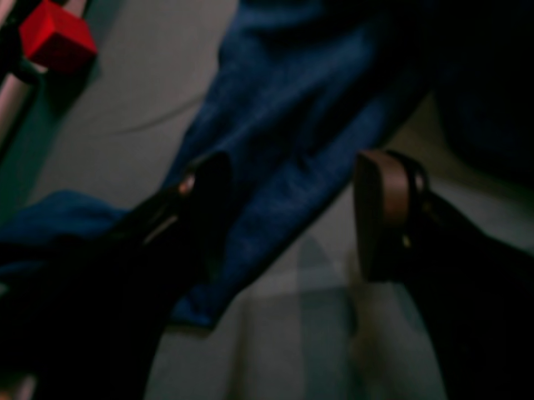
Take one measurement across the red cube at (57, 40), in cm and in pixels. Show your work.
Real span ≈ 4.9 cm
Edges: (24, 21), (90, 59)
Span in the image = sqrt((90 - 24)^2 + (59 - 21)^2) = 76 px
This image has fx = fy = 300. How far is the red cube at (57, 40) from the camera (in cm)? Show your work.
Distance from the camera = focal length * real span / span in the image = 300 * 4.9 / 76 = 19.3 cm
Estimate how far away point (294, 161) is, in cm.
14.7
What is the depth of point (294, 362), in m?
0.14
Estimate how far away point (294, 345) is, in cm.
14.0
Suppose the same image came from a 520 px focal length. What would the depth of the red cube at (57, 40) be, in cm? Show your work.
Distance from the camera = focal length * real span / span in the image = 520 * 4.9 / 76 = 33.5 cm
